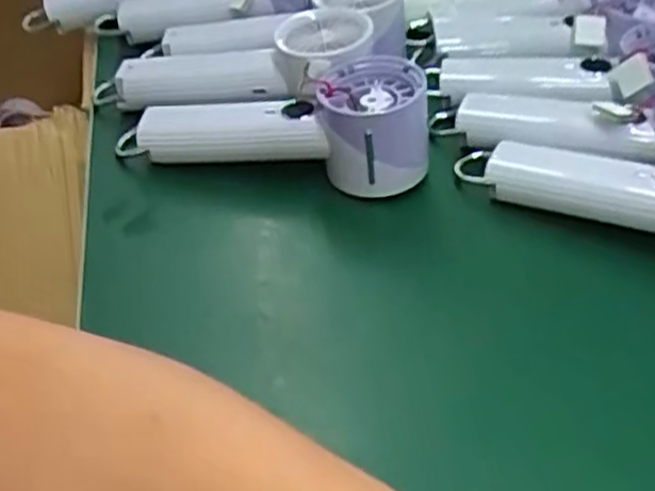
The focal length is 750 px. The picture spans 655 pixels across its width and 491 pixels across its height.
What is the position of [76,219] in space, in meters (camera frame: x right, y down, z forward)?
(-0.176, -0.018, 0.517)

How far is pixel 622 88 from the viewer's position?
18.05 inches

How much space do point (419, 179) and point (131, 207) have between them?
0.169 meters

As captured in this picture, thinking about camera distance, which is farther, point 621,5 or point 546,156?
point 621,5

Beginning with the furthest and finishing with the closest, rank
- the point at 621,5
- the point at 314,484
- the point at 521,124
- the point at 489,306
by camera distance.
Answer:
the point at 621,5 > the point at 521,124 > the point at 489,306 > the point at 314,484

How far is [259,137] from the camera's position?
451mm

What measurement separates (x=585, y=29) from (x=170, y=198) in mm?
299

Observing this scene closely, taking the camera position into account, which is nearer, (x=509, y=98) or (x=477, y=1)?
(x=509, y=98)

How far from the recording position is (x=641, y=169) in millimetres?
422

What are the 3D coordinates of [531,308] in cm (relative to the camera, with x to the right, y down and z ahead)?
(11.1, 3.4, 41.3)

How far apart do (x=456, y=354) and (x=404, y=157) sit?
0.114 m

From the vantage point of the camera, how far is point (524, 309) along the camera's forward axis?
0.414 metres

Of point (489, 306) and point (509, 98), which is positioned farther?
point (509, 98)

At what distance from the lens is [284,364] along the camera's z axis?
36.9 cm

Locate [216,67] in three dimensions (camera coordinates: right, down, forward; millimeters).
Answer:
(-75, -120, 503)

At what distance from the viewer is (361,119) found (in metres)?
0.407

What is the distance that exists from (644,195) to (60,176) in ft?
1.199

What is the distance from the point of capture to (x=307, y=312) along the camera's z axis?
0.389 meters

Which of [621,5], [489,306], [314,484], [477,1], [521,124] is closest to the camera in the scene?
[314,484]

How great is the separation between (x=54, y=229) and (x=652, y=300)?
38.5 cm

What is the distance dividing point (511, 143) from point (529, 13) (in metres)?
0.146

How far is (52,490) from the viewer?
0.242 metres

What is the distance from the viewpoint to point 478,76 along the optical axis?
1.651 ft
